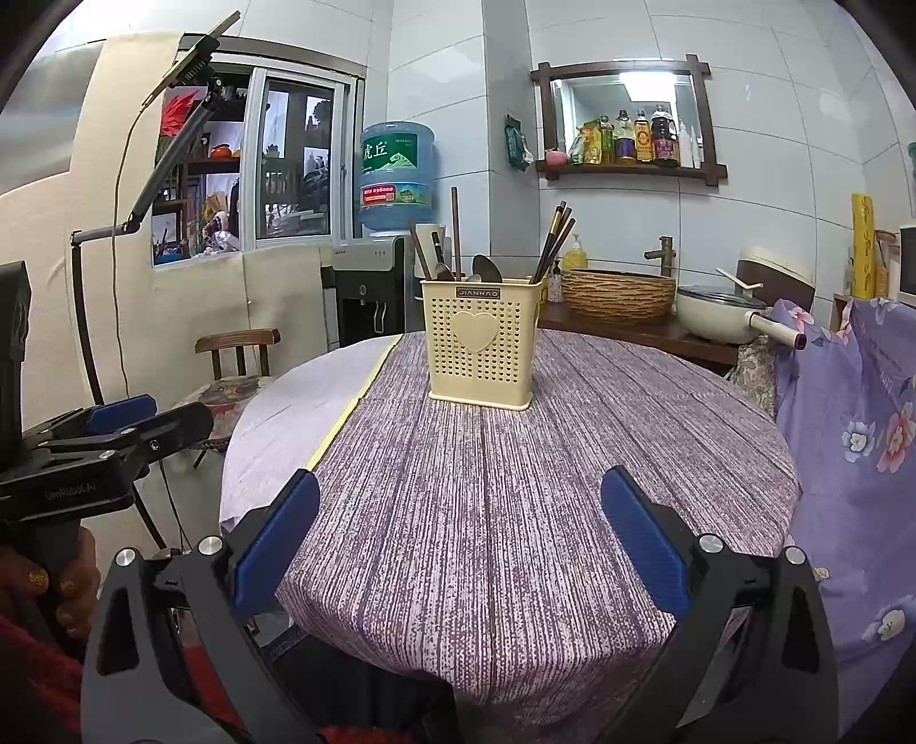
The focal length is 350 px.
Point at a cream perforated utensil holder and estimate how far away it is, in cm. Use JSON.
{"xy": [481, 347], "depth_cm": 41.2}
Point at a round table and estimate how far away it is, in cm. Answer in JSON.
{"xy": [516, 487], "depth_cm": 28.1}
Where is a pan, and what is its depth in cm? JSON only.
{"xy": [722, 315], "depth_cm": 67.9}
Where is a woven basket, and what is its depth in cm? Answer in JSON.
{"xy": [619, 295], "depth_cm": 87.2}
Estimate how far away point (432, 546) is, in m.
0.22
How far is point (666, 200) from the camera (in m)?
1.02
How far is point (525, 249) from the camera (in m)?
1.28
